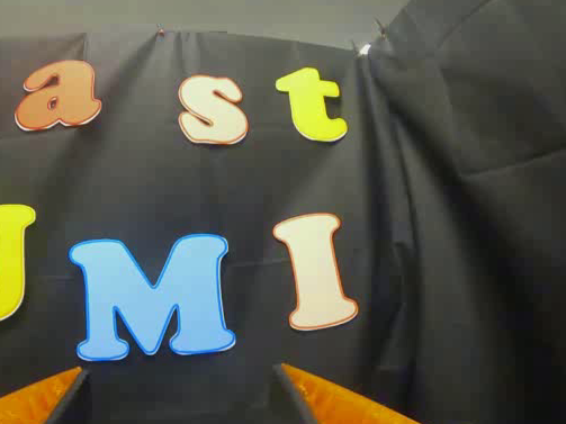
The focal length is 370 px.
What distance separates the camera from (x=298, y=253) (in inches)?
35.49

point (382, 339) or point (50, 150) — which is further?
point (382, 339)

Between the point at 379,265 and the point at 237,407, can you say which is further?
the point at 379,265

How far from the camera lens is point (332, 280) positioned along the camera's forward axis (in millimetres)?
908

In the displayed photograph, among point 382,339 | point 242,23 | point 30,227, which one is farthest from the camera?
point 242,23

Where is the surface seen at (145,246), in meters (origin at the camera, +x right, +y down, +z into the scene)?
(-0.308, 0.091, 0.790)

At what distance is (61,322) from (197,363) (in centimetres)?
32.7

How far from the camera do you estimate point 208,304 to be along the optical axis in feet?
2.612

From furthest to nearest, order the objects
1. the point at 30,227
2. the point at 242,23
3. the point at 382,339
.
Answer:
the point at 242,23, the point at 382,339, the point at 30,227

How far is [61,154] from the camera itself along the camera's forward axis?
0.788 metres

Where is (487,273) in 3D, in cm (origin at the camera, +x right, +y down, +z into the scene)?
(47.9, 14.8, 74.2)

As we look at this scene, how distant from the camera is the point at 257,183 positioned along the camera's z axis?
0.935 m

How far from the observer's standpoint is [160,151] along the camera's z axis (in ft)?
2.872

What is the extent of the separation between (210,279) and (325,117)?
637 millimetres

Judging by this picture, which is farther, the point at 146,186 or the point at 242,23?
the point at 242,23

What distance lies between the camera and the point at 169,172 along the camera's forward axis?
865mm

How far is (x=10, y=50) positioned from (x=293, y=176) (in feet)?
3.240

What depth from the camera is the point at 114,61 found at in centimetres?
92.3

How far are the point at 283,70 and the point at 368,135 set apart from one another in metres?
0.350

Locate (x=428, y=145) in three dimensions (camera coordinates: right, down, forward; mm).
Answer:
(397, -200, 927)

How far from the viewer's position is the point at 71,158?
796 mm

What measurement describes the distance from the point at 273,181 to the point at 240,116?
0.763 ft

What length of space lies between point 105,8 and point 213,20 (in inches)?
27.55
